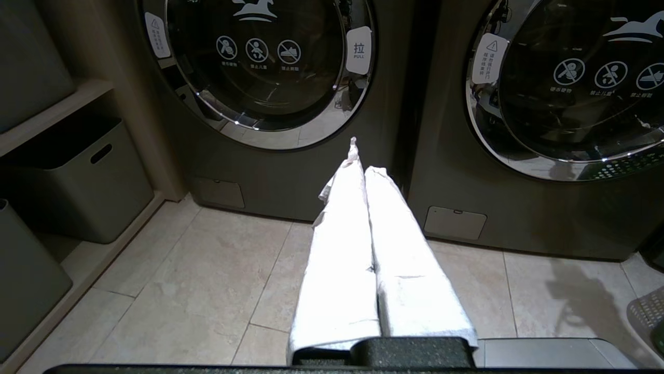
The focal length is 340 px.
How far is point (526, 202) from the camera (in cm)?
89.6
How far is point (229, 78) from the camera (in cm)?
84.4
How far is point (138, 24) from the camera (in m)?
0.783
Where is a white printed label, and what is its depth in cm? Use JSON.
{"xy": [492, 47], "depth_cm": 67.2}
